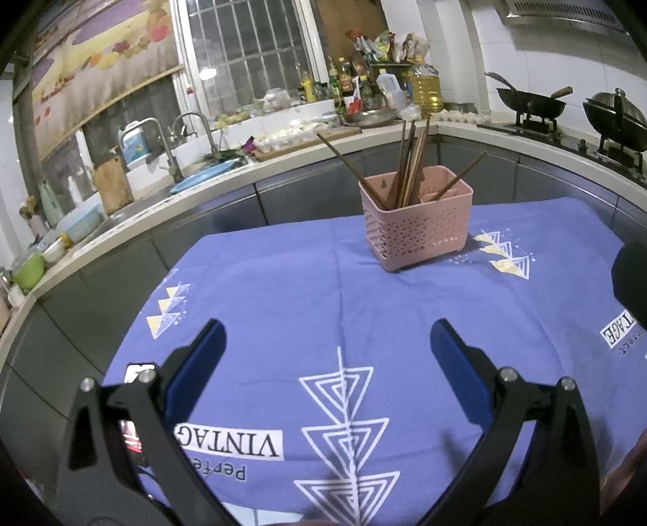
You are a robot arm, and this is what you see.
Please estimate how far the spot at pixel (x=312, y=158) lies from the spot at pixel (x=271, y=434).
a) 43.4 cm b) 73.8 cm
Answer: b
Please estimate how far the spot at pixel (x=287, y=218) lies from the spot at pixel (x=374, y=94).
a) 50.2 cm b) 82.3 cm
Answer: b
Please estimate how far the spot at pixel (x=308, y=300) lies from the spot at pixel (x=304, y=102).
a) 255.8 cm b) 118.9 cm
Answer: b
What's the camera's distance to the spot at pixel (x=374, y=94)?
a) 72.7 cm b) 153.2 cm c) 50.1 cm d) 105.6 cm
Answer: d
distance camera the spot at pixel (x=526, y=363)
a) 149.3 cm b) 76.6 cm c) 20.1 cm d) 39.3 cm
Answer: c
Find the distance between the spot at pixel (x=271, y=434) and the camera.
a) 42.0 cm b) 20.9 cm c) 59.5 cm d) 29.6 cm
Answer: b
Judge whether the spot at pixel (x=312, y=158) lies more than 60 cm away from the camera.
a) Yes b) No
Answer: a
